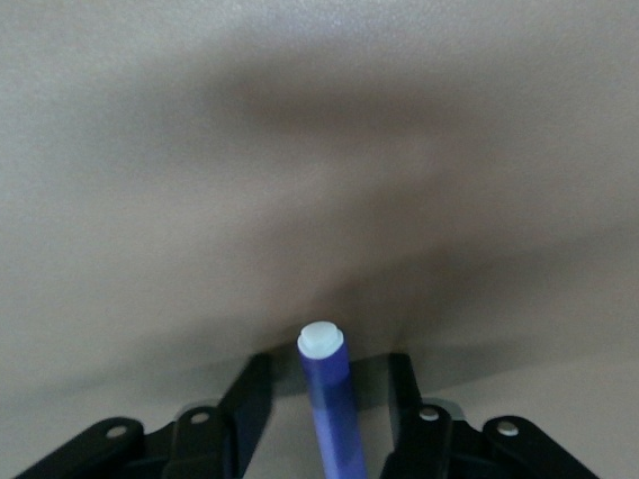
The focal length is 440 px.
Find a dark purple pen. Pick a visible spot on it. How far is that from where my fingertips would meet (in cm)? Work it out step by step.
Where the fingertips would meet: at (328, 378), depth ≈ 16.4 cm
Dark purple pen: at (329, 400), depth ≈ 14.5 cm
Ahead = object depth − fingertip depth = 14.5 − 16.4 = -1.9 cm
Right of the fingertips ≈ 0.1 cm
Down from the fingertips ≈ 0.0 cm
Total distance = √(ahead² + right² + down²) = √((-1.9)² + 0.1² + 0.0²) = 1.9 cm
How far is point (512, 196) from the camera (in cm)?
13.1
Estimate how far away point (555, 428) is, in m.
0.17
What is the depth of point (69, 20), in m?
0.11
